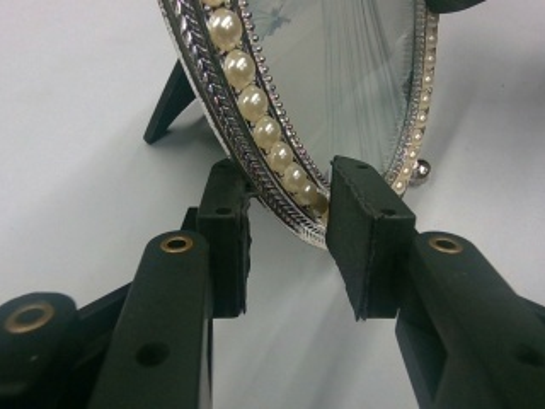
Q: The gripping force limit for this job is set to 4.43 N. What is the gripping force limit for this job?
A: The gripping force limit is 4.43 N.
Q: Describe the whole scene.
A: A silver oval frame decorated with pearl-like beads stands on a plain white surface, propped up at the back by a dark leg. In the foreground, the two black jaws of a gripper are positioned near the bottom of the frame.
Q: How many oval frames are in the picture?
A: There is one oval frame.
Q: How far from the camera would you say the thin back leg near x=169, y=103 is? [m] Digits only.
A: 0.173
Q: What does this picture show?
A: It shows a black gripper reaching toward the lower edge of an ornate silver oval frame trimmed with pearl-like beads on a white surface.
